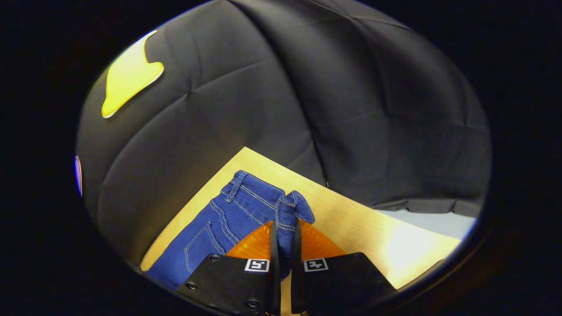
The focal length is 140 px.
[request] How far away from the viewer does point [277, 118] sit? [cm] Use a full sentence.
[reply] From the viewpoint of this photo, point [277, 118] is 47.3 centimeters away.
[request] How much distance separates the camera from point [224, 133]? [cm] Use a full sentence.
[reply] Seen from the camera, point [224, 133] lies at a depth of 34.7 centimeters.
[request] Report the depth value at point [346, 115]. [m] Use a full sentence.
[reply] Looking through the camera, point [346, 115] is about 0.451 meters away.
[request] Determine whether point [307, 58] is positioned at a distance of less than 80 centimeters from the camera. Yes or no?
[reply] yes
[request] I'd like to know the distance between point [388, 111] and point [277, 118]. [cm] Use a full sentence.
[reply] The distance separating point [388, 111] and point [277, 118] is roughly 40.0 centimeters.
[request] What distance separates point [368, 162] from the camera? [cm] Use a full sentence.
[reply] Along the camera's viewing axis, point [368, 162] is 52.9 centimeters out.
